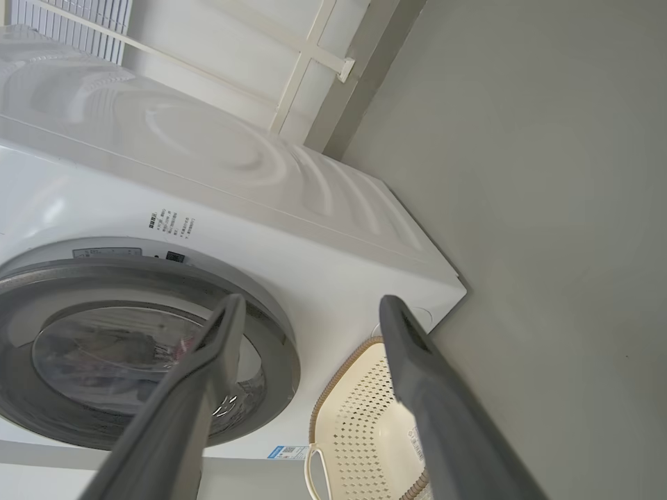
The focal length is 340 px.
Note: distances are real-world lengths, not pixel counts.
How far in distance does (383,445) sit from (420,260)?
0.371 meters

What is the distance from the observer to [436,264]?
1.941 ft

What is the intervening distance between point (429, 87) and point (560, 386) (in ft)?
2.379

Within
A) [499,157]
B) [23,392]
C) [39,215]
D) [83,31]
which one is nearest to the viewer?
[39,215]

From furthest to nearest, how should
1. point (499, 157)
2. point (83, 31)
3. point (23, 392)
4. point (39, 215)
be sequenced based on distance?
point (83, 31)
point (499, 157)
point (23, 392)
point (39, 215)

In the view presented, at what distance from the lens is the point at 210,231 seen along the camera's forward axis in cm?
39.3

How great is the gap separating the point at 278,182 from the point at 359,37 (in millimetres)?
909

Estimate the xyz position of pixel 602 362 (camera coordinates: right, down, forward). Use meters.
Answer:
(0.305, 0.128, 0.398)

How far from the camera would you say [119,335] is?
1.507 ft

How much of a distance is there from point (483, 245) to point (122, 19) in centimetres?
121.9

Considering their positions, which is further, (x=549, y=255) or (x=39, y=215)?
(x=549, y=255)

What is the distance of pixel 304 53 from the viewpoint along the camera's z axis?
1129mm

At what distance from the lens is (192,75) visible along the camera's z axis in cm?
115.5

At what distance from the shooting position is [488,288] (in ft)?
1.842

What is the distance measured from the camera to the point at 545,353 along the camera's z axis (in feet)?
1.496

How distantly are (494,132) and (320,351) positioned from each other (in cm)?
49.9

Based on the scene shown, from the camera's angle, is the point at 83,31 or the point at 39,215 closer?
the point at 39,215

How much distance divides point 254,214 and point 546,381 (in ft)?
1.396

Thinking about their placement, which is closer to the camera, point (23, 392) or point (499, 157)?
point (23, 392)

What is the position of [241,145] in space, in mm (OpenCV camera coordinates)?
(-162, -183, 601)

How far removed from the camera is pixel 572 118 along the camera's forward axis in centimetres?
52.9

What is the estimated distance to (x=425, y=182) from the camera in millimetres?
782

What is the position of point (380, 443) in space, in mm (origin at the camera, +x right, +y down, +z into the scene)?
(92, 378, 646)
